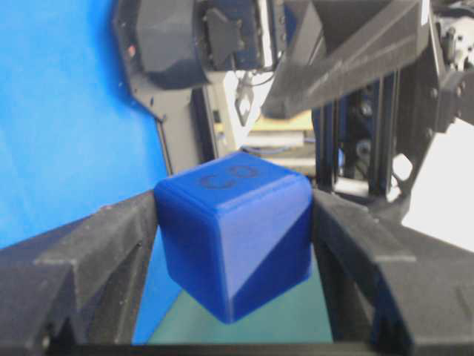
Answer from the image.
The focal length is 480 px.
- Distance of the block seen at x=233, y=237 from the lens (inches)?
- Roughly 5.1 inches.
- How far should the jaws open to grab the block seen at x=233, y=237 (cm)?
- 5.0 centimetres wide.
